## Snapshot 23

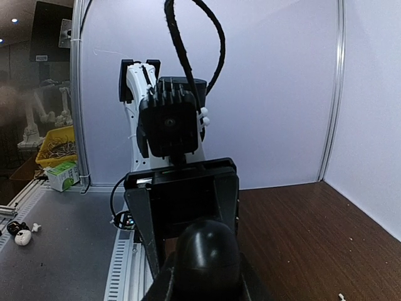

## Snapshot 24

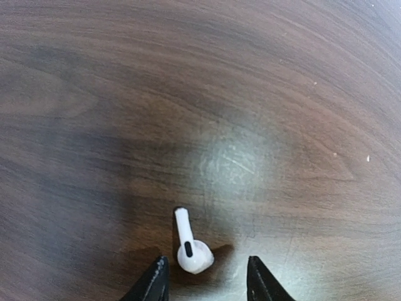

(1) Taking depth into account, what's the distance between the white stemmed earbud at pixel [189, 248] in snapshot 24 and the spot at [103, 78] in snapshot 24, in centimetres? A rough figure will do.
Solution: 10
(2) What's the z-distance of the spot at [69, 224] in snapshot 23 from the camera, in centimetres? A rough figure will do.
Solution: 50
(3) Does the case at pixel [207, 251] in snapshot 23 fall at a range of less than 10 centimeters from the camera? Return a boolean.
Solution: true
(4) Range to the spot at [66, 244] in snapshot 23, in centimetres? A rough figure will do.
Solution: 43
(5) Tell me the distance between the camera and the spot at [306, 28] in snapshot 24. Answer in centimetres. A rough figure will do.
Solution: 13
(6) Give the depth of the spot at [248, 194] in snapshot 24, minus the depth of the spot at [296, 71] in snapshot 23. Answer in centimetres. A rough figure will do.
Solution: -62
